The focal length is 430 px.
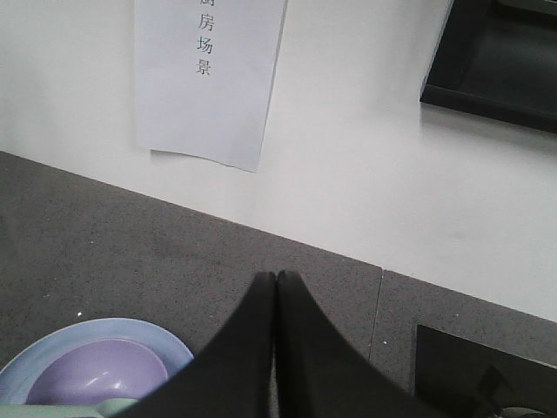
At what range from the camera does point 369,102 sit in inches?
23.75

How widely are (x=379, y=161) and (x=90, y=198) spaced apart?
1.688ft

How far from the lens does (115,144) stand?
77.9 cm

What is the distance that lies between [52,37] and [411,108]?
574mm

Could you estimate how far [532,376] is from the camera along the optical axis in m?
0.580

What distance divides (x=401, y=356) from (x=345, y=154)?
0.295m

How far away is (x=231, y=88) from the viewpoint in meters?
0.651

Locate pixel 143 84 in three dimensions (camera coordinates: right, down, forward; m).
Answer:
(-0.209, -0.171, 0.670)

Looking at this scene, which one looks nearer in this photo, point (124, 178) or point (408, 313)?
point (408, 313)

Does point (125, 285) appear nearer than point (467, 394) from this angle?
No

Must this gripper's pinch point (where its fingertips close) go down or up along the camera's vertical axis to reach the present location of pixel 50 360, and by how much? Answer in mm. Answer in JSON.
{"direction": "down", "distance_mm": 156}

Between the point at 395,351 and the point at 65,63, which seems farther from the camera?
the point at 65,63

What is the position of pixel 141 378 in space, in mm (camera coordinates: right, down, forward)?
(-150, 200, 476)

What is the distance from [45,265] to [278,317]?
64.9 centimetres

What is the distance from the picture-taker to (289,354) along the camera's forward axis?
81mm

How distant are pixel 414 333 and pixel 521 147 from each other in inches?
11.59

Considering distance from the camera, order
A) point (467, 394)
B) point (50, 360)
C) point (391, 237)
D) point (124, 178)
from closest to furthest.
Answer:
point (50, 360) < point (467, 394) < point (391, 237) < point (124, 178)

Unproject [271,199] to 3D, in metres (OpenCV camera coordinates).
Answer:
(-0.013, 0.007, 0.739)

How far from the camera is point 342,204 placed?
2.295 ft

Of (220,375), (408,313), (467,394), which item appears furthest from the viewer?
(408,313)

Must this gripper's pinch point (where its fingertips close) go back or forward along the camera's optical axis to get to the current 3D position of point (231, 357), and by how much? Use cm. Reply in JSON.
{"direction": "back", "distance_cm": 4.5}

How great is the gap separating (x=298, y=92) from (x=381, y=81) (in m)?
0.118

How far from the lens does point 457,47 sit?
485 mm

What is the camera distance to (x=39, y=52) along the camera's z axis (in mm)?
726

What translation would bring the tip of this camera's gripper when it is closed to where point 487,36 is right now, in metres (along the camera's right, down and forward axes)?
(0.229, -0.205, 0.357)

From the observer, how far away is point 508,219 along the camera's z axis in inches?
24.67

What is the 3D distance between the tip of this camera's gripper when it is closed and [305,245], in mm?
645
